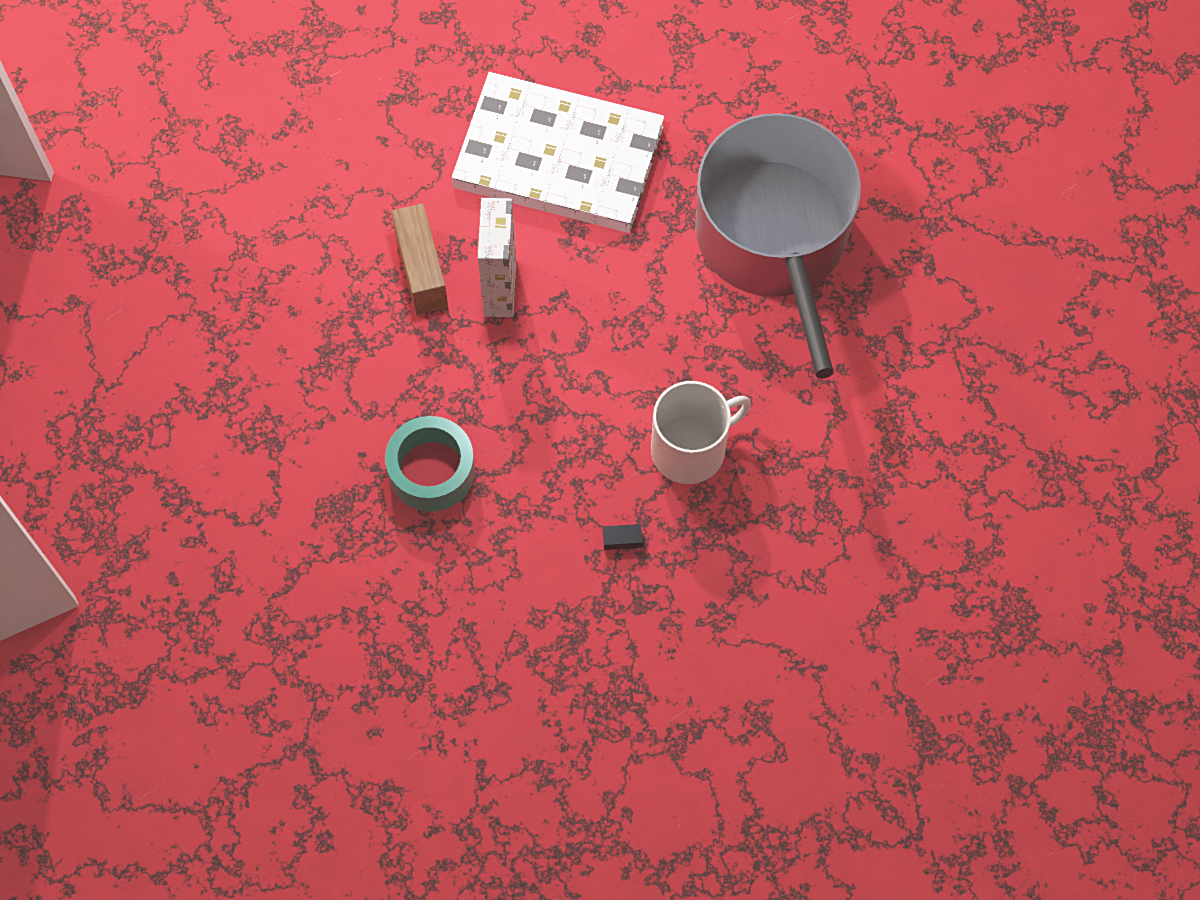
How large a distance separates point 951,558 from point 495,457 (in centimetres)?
56.4

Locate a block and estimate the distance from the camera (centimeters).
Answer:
[419, 259], 257.8 centimeters

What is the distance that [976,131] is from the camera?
2721mm

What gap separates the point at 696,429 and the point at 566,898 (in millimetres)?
590

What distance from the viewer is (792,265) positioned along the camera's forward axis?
8.266ft

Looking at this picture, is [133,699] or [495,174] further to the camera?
[495,174]

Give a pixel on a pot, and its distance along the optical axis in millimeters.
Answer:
(778, 212), 2671 millimeters

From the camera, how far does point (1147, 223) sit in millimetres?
2674

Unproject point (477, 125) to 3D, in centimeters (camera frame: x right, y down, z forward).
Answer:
(-15.8, -41.7, 268.8)

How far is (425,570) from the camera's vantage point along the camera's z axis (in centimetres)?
249.5

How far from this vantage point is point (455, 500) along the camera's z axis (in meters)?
2.515

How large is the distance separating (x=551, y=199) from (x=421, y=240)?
0.181 m

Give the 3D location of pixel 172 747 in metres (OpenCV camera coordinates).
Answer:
(-0.494, 0.344, 2.414)

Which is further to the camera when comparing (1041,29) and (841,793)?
(1041,29)

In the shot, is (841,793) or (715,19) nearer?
(841,793)

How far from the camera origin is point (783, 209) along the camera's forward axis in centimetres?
267.3

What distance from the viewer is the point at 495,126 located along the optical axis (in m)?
2.687

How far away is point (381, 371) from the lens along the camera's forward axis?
259.0 centimetres

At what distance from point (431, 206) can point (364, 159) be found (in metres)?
0.112
